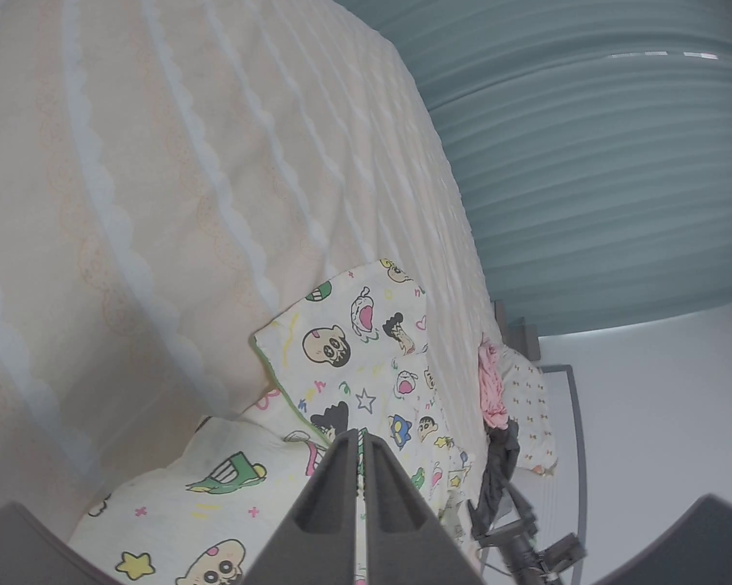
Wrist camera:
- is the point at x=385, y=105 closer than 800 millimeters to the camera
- Yes.
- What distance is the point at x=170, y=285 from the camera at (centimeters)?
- 12.1 centimeters.
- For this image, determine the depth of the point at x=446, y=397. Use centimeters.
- 46.6 centimeters.
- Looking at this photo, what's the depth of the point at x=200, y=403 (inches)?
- 4.7 inches.
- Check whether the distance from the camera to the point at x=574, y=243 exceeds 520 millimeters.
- Yes.
